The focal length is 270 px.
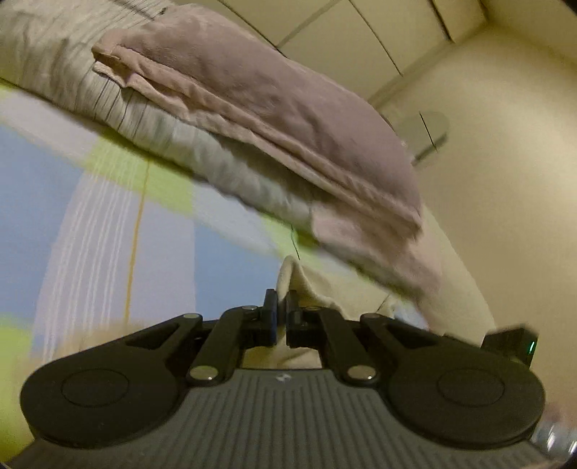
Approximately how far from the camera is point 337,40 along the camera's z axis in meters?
1.51

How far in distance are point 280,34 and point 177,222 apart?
5.634 feet

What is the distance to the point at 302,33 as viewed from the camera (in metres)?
1.44

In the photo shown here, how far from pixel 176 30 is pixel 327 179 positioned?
0.34 m

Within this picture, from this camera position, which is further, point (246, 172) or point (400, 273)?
point (400, 273)

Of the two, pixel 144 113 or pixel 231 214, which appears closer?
pixel 144 113

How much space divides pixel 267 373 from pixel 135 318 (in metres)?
0.17

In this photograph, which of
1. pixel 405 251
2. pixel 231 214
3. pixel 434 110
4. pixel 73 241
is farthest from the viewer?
pixel 434 110

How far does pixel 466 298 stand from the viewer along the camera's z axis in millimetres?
926

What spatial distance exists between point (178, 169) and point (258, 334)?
295mm

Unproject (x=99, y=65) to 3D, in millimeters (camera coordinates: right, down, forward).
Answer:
(-204, -186, 202)

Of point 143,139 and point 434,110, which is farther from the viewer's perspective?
point 434,110

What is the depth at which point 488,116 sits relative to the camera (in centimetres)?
123.2

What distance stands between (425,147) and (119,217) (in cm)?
174.8

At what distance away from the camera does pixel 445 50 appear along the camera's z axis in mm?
1547

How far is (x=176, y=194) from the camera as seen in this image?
0.30 meters

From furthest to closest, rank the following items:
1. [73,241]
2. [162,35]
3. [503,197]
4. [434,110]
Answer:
[434,110], [503,197], [162,35], [73,241]

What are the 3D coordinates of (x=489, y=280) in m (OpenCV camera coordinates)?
(0.983, 0.227, 1.010)

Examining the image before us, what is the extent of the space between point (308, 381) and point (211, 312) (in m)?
0.21

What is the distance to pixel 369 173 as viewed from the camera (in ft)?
1.62

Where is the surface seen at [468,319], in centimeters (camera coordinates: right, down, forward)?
(75.3, 34.9, 87.8)

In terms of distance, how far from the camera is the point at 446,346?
0.06 metres

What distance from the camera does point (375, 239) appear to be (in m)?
0.62
